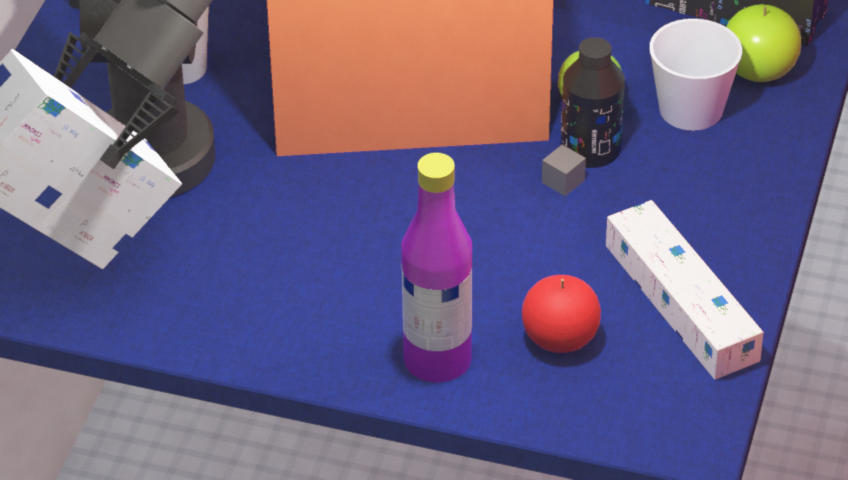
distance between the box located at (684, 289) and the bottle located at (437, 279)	0.25 m
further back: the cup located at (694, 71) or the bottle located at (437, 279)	The cup
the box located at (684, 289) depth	2.43 m
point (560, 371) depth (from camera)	2.42 m
